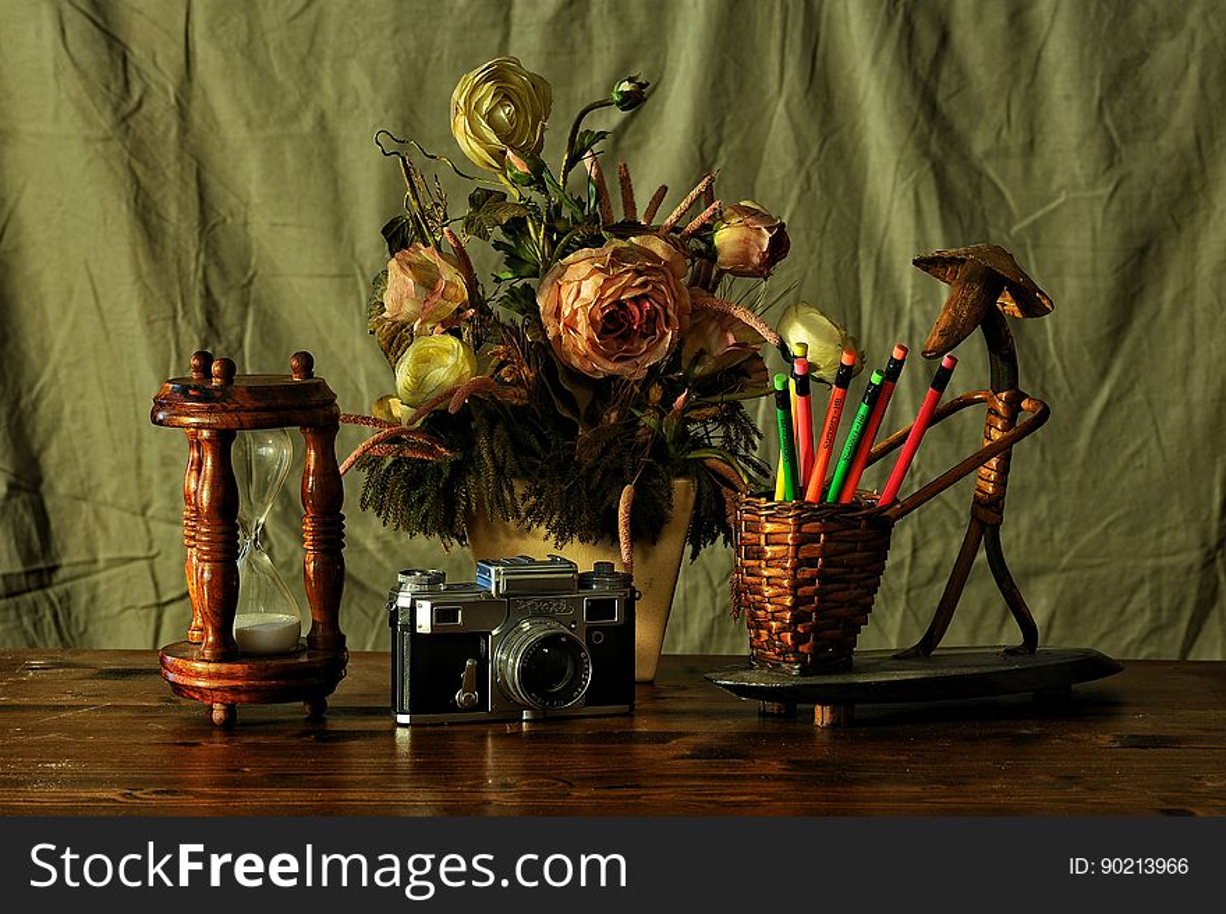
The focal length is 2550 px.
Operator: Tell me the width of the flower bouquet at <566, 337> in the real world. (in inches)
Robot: 12.7
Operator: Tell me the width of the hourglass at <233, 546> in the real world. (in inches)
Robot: 3.8
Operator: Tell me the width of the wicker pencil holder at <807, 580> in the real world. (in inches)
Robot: 4.1
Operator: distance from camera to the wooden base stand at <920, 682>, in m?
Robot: 1.574
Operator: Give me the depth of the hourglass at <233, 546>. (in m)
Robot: 1.523
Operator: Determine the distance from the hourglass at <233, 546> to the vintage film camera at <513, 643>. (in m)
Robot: 0.179
